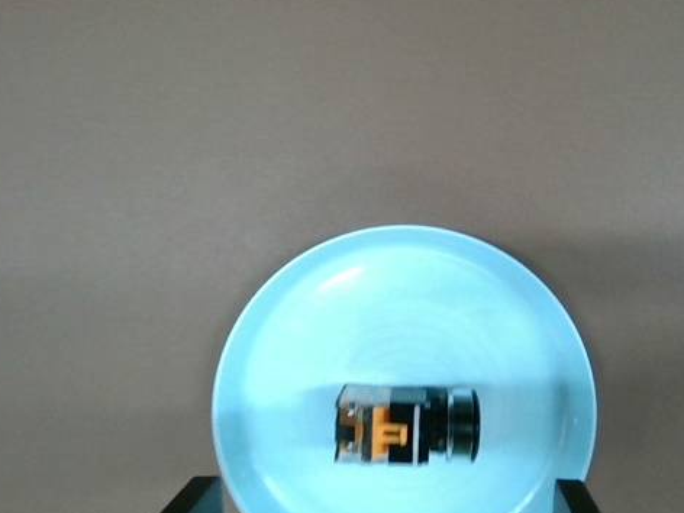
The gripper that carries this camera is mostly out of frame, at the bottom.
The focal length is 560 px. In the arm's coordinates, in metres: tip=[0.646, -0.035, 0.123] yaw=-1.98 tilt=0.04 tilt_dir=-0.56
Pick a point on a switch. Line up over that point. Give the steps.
Switch: pixel (405, 429)
Going straight down, the gripper lands at: (399, 427)
Gap right in the picture ≈ 0.003 m
Gap up in the picture ≈ -0.001 m
Picture right, in the arm's axes = (cos(yaw), sin(yaw)) = (cos(-1.98), sin(-1.98)) = (-0.398, -0.917)
Picture up, in the arm's axes = (-sin(yaw), cos(yaw)) = (0.917, -0.398)
Move = gap right * picture right + gap up * picture up = 0.003 * (-0.398, -0.917) + (-0.001) * (0.917, -0.398) = (-0.002, -0.002) m
New position = tip + move = (0.646, -0.035) + (-0.002, -0.002) = (0.644, -0.037) m
Length of the move = sqrt((-0.002)^2 + (-0.002)^2) = 0.003 m
Lined up before moving (within 0.02 m)? 0.003 < 0.02, so yes
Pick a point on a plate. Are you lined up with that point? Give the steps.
Plate: pixel (405, 307)
Going straight down, the gripper lands at: (399, 427)
Gap right in the picture ≈ 0.002 m
Gap up in the picture ≈ 0.052 m
Picture right, in the arm's axes = (cos(yaw), sin(yaw)) = (cos(-1.98), sin(-1.98)) = (-0.398, -0.917)
Picture up, in the arm's axes = (-sin(yaw), cos(yaw)) = (0.917, -0.398)
Move = gap right * picture right + gap up * picture up = 0.002 * (-0.398, -0.917) + 0.052 * (0.917, -0.398) = (0.047, -0.023) m
New position = tip + move = (0.646, -0.035) + (0.047, -0.023) = (0.693, -0.058) m
Length of the move = sqrt(0.047^2 + (-0.023)^2) = 0.052 m
Lined up (within 0.02 m)? 0.052 >= 0.02, so no
